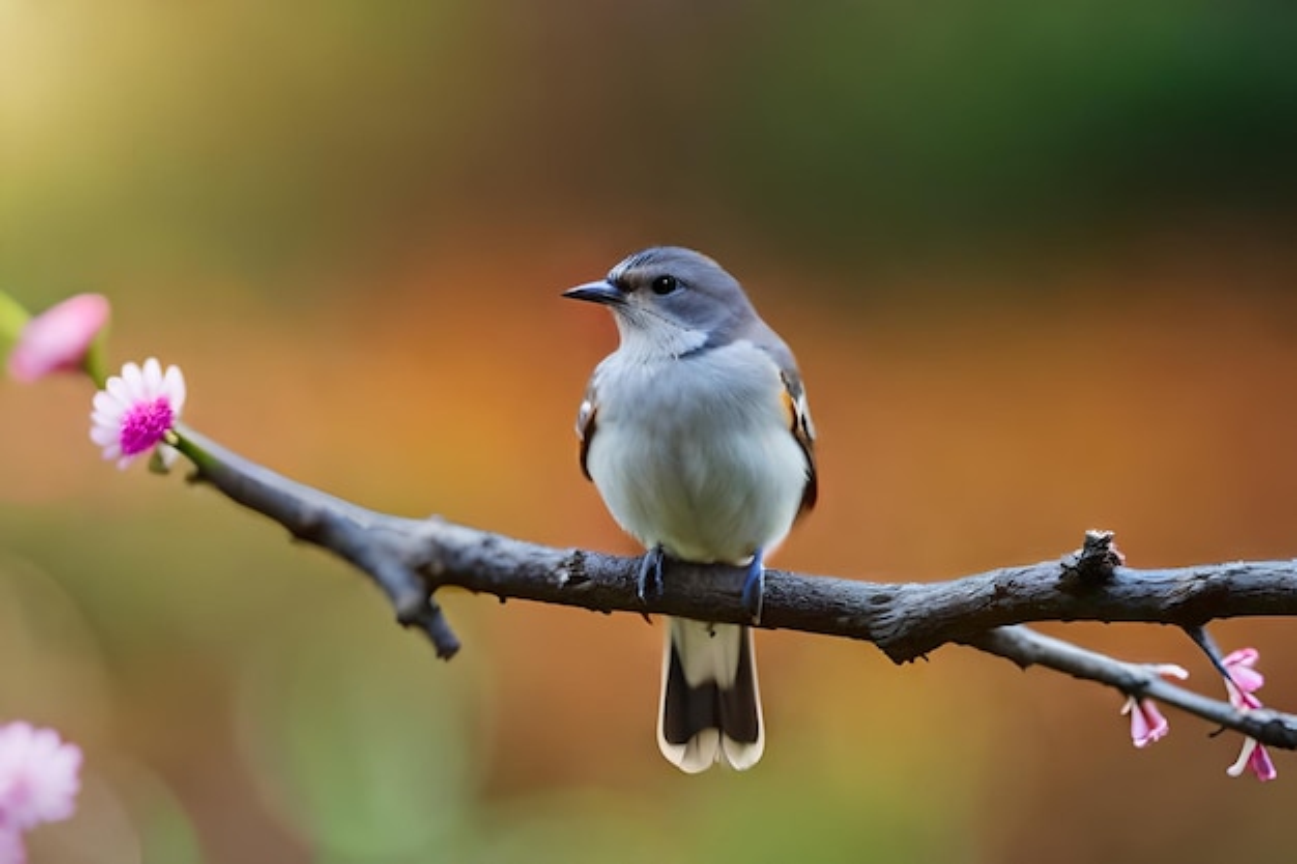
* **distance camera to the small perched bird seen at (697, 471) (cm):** 55.0
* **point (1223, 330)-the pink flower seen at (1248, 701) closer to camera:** pink flower seen at (1248, 701)
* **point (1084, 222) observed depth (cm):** 75.0
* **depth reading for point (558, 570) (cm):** 47.2
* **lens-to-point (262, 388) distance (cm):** 75.6
